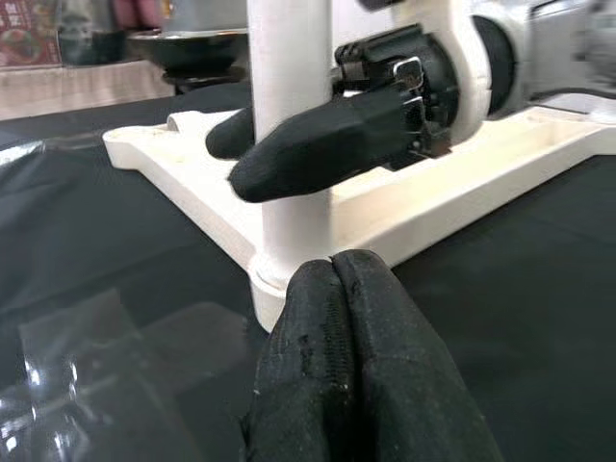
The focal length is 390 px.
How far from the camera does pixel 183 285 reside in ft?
0.84

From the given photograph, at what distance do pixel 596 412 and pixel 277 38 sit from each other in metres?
0.21

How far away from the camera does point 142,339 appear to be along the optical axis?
21.7 cm

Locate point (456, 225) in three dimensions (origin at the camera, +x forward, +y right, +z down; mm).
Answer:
(293, 107, -5)

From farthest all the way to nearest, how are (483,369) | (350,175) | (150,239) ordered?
(150,239)
(483,369)
(350,175)

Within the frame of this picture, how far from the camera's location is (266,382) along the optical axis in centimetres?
6.1

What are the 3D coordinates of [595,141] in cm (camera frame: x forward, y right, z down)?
(41.6, 29.8, -9.6)

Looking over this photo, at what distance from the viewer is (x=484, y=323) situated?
8.86 inches

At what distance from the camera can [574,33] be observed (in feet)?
0.58

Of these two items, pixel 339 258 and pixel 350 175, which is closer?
pixel 339 258

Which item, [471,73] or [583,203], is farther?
[583,203]

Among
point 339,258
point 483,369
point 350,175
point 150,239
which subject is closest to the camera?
point 339,258

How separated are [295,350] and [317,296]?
0.01 meters

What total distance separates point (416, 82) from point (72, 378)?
0.691 ft

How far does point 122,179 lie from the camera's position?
0.40 m

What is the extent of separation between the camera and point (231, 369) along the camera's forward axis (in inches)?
7.83

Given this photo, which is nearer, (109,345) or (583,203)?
(109,345)

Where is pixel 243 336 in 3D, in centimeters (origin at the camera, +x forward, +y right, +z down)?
(21.8, -3.8, 5.8)

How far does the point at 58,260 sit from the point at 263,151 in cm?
22.9

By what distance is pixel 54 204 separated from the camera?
1.174ft

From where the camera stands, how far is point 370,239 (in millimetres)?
216

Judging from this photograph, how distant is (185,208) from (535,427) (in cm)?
27.2

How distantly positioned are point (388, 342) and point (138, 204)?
0.34m
